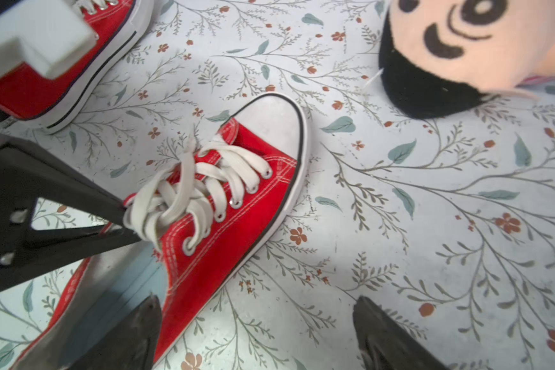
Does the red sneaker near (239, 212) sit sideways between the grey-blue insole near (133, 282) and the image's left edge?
no

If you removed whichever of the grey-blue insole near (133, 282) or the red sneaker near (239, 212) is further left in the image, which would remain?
the red sneaker

